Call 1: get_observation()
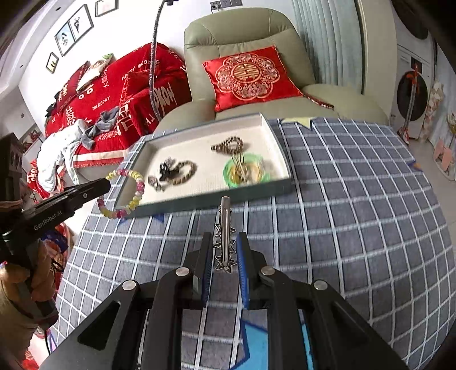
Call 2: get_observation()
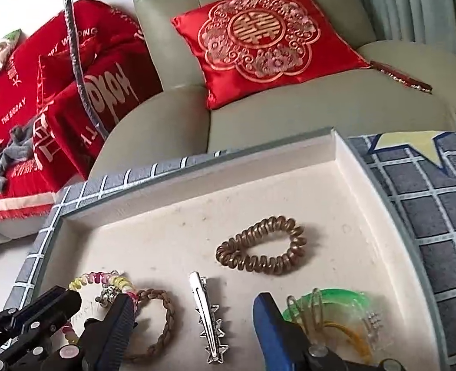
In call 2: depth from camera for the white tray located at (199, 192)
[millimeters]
245 mm
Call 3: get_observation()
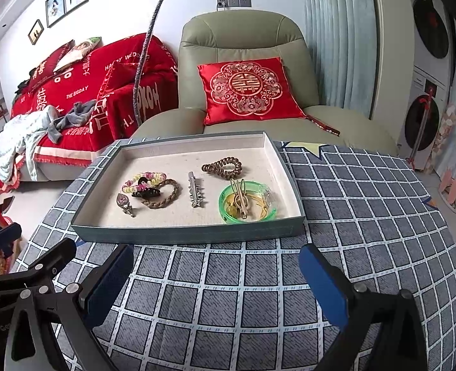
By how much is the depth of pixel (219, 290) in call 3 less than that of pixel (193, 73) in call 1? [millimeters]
699 mm
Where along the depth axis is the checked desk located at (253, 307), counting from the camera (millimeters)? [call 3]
157 mm
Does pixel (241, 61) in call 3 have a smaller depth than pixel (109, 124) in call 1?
yep
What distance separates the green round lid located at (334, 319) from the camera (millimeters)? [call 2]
128 mm
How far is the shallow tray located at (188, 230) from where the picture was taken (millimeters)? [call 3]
195 mm
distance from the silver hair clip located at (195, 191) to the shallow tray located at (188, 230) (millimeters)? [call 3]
86 mm
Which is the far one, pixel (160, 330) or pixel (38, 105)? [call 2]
pixel (38, 105)
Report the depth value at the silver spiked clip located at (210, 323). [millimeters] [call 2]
150 mm
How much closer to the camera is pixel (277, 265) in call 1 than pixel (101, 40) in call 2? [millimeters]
839 mm
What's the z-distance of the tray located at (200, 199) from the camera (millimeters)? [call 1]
242 mm
